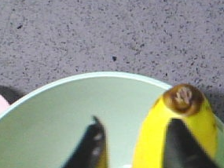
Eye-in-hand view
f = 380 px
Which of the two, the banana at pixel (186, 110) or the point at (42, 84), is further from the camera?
The point at (42, 84) is the more distant one.
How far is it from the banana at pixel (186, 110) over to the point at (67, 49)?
That's roughly 9.0 in.
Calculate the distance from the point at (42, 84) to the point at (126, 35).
They're about 3.7 in apart.
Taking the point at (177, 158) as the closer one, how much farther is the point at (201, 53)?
The point at (201, 53) is 9.1 in farther back.
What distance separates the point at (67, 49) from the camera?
Roughly 15.0 in from the viewpoint.
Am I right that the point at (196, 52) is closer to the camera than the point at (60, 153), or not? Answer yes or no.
no
